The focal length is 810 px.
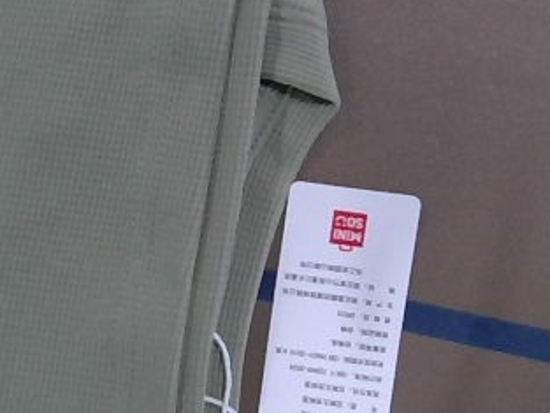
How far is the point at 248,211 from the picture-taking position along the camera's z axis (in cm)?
24.9

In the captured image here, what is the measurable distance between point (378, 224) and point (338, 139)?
29mm

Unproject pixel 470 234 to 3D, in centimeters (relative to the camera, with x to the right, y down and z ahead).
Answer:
(5.9, 0.9, 25.2)

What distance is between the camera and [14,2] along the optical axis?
0.246 m

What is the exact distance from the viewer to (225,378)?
242 millimetres

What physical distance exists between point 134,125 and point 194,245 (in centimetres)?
4.0

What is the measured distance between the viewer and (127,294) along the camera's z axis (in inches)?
9.61

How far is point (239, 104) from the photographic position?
23.9 centimetres

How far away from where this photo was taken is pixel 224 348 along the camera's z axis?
0.243 m

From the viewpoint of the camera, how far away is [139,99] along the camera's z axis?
0.809ft

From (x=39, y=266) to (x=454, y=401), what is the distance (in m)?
0.134

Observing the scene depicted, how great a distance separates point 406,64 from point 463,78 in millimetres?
17

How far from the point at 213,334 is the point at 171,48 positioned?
0.287ft

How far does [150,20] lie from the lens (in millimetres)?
248

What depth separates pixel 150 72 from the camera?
247 millimetres

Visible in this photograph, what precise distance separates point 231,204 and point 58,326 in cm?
6.4

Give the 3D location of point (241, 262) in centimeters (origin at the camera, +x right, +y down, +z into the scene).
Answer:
(-1.0, 1.7, 24.8)

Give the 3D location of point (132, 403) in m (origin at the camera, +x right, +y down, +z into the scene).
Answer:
(-0.044, 0.060, 0.244)
